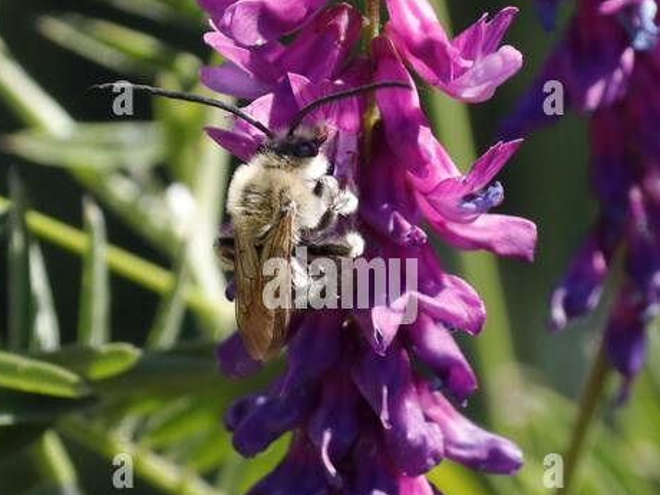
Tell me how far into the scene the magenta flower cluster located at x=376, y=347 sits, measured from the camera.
140 mm from the camera.
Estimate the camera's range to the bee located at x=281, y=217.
Around 150 mm.
